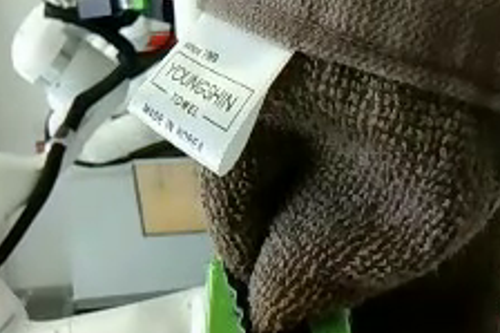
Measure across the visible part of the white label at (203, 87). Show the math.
True span ≈ 2.0 cm
Edges: (175, 143), (236, 26)
Span in pixels = sqrt((236 - 175)^2 + (143 - 26)^2) = 132 px
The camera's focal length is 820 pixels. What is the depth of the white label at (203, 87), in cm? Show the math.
Depth = focal length * true span / span in pixels = 820 * 2.0 / 132 = 12.4 cm
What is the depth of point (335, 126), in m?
0.12
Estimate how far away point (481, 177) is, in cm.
11.2
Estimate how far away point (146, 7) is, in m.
0.92
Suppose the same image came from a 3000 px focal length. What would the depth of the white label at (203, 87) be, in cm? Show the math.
Depth = focal length * true span / span in pixels = 3000 * 2.0 / 132 = 45.5 cm
